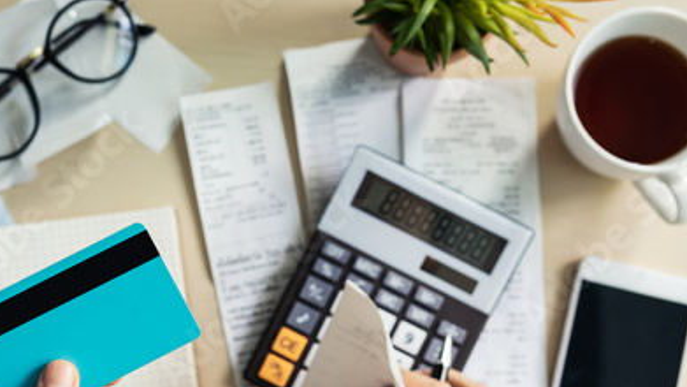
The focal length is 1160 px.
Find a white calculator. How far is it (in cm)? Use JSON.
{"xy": [396, 268], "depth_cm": 61.9}
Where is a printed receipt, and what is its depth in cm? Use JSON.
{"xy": [246, 231], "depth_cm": 63.2}
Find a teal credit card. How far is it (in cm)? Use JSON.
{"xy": [78, 321], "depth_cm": 50.7}
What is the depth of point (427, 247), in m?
0.618
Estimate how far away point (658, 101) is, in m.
0.606
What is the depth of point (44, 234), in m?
0.626
